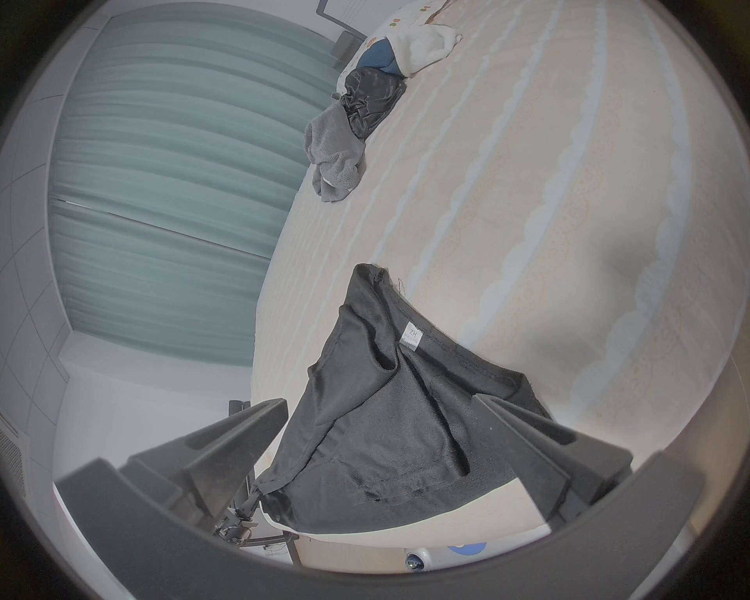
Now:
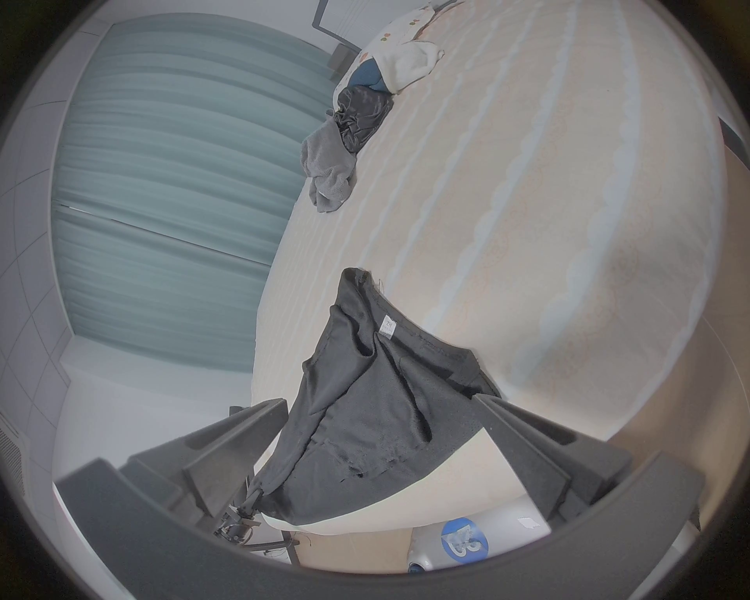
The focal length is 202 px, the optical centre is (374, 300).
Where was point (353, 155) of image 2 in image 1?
[361, 140]
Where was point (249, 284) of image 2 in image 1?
[249, 277]
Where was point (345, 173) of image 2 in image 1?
[353, 159]
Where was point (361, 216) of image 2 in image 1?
[373, 206]
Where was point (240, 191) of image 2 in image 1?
[239, 182]
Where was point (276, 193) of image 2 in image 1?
[277, 183]
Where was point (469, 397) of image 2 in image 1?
hidden
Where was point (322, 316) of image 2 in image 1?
[329, 316]
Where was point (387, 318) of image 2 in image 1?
[410, 325]
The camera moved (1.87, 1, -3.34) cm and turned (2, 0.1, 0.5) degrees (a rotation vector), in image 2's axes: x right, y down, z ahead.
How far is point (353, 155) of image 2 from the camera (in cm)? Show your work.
Same point in image 1: (361, 140)
Lens distortion: too large to triangulate
Estimated depth: about 41.6 cm
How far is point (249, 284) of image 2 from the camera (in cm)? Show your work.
Same point in image 1: (249, 277)
Lens distortion: too large to triangulate
Estimated depth: about 163.0 cm
